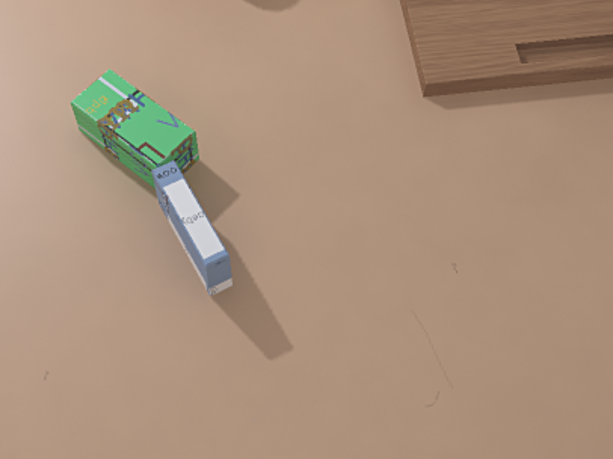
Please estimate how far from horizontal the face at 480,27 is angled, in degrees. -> 0
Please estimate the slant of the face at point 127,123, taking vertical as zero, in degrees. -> 90
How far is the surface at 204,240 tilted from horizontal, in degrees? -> 1
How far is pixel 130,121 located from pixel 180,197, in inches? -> 2.2
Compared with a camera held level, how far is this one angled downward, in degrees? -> 62
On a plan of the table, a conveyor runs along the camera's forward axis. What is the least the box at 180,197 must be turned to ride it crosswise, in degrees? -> 61
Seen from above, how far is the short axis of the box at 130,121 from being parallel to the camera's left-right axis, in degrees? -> 54
